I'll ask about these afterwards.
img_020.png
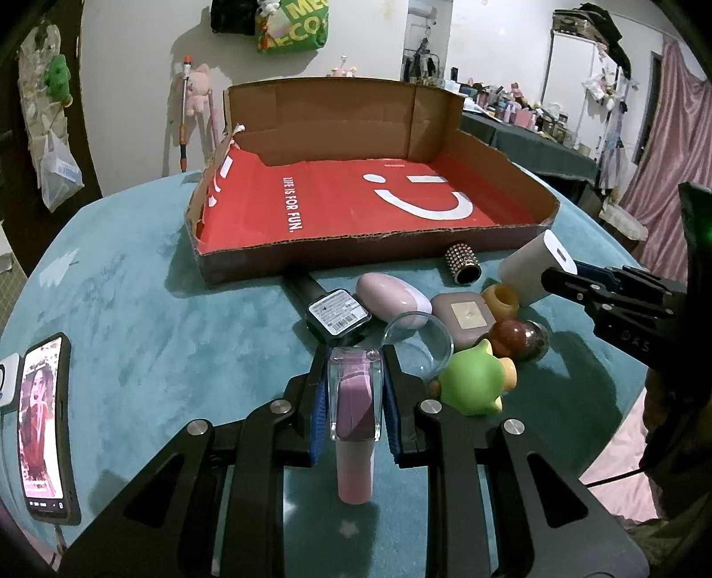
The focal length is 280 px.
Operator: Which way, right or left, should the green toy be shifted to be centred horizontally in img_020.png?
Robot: left
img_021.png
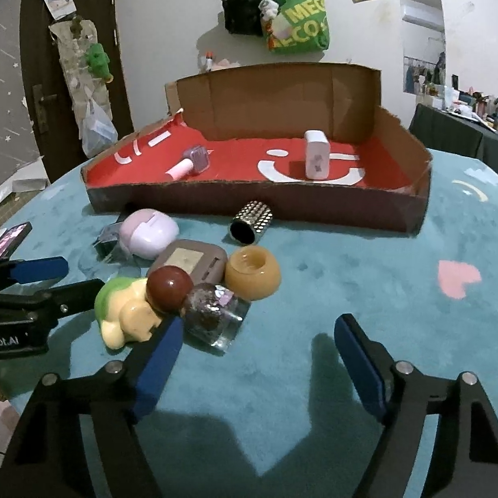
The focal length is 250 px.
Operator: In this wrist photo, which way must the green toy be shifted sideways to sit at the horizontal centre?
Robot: right
